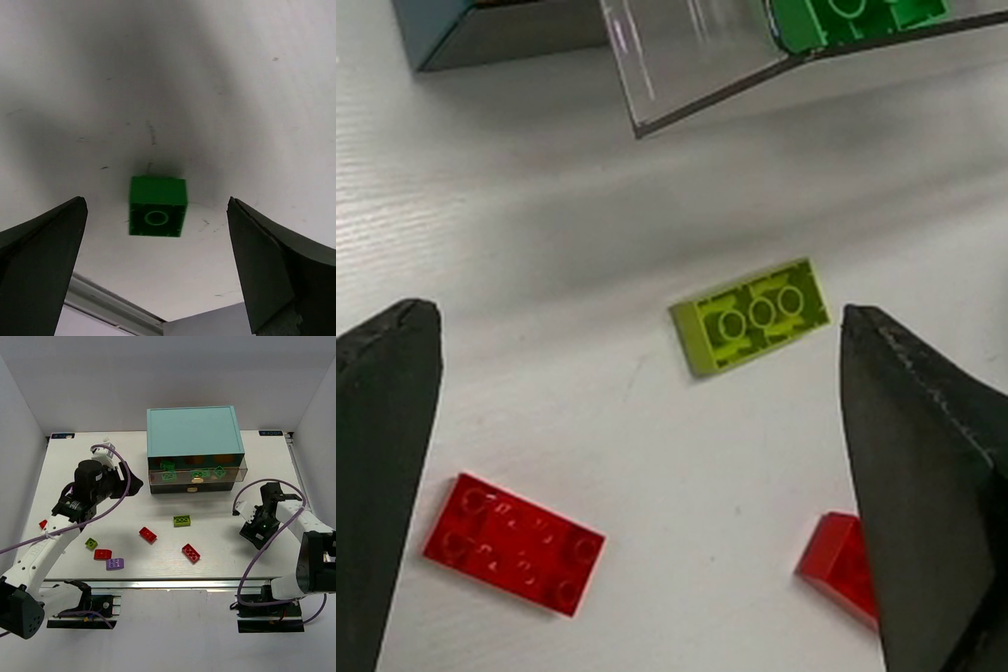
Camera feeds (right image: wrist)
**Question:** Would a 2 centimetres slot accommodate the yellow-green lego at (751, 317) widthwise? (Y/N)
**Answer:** N.

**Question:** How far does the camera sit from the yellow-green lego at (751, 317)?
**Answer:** It's roughly 40.4 centimetres from the lens.

